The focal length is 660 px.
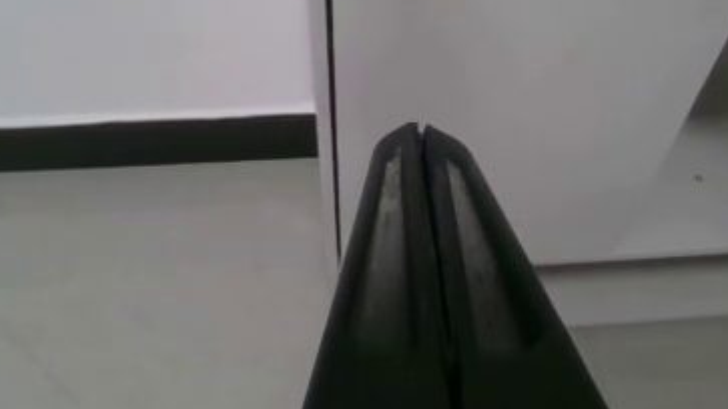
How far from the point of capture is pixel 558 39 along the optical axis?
12.14 inches

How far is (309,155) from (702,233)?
1.162ft

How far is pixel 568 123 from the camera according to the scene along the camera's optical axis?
355mm

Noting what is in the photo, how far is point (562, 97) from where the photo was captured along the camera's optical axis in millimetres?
339

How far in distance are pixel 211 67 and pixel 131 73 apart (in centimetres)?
7.0

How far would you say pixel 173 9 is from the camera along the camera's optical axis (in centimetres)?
51.9

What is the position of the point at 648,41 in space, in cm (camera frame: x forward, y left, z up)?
(31.4, -13.9, 8.0)

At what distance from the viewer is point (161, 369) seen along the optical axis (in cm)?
53.3

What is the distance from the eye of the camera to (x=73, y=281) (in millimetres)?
573

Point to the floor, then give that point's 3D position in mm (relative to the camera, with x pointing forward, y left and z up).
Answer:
(29, 331), at (548, 281, -106)

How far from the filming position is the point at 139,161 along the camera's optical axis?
627 millimetres

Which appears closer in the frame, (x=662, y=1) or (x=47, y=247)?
(x=662, y=1)

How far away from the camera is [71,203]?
2.016ft

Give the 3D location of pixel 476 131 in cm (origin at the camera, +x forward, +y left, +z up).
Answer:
(35.2, -6.0, 4.0)

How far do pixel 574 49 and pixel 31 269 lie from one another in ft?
1.625

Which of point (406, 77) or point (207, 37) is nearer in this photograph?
point (406, 77)

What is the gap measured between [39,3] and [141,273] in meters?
0.239

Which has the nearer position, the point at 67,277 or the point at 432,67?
the point at 432,67
